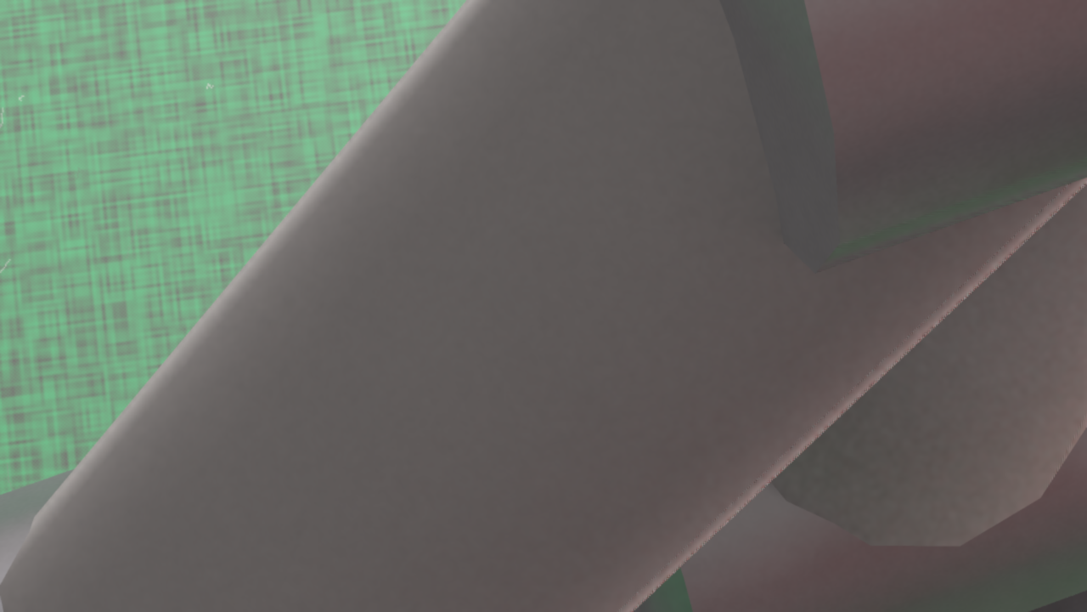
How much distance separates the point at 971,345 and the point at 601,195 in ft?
0.373

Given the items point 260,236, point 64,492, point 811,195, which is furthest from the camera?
point 260,236

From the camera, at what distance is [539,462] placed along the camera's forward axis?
0.506m

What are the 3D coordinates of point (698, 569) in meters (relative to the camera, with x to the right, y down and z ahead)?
(0.028, 0.048, 0.690)

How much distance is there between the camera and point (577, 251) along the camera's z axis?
0.484 m

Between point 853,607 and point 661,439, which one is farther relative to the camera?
point 853,607

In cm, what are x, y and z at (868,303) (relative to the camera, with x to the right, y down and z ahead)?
(4.1, 0.0, 48.3)

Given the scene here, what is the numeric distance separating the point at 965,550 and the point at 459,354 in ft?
0.736

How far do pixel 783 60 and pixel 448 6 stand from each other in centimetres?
44.7

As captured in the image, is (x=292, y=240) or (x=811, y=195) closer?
(x=811, y=195)

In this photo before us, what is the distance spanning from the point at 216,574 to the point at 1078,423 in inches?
6.99

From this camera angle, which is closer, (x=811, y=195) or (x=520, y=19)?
(x=811, y=195)

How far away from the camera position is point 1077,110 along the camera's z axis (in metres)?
0.432

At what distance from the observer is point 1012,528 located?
70.4 cm

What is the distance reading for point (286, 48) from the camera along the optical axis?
0.872 meters

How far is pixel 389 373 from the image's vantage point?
1.673 feet

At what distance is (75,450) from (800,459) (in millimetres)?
231

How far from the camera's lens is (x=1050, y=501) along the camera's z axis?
70.3 centimetres

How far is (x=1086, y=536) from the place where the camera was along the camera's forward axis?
0.710 metres

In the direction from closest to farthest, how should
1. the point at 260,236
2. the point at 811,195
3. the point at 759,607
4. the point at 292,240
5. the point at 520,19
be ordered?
the point at 811,195
the point at 520,19
the point at 292,240
the point at 759,607
the point at 260,236

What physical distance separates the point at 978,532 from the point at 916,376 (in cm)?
11.4

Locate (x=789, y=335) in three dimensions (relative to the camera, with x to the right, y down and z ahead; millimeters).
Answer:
(31, 4, 485)

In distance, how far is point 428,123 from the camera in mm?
504
